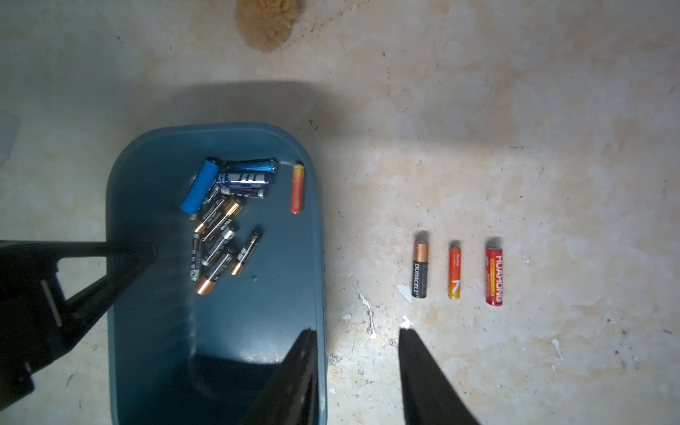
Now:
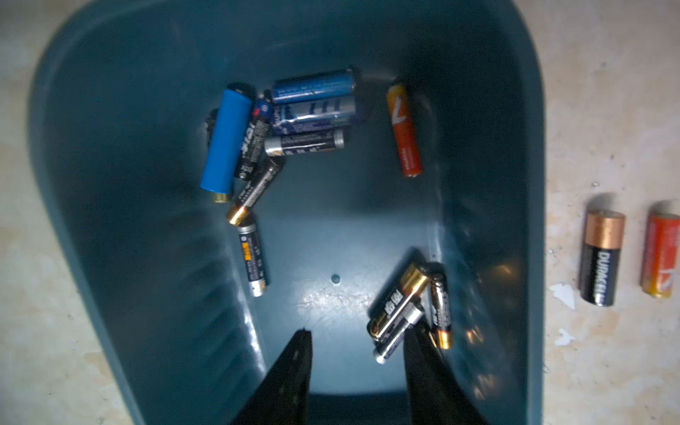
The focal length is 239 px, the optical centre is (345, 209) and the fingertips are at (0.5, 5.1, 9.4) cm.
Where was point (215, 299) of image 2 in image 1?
[176, 280]
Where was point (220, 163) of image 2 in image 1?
[194, 197]
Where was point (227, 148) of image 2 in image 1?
[200, 190]
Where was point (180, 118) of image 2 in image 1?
[181, 172]
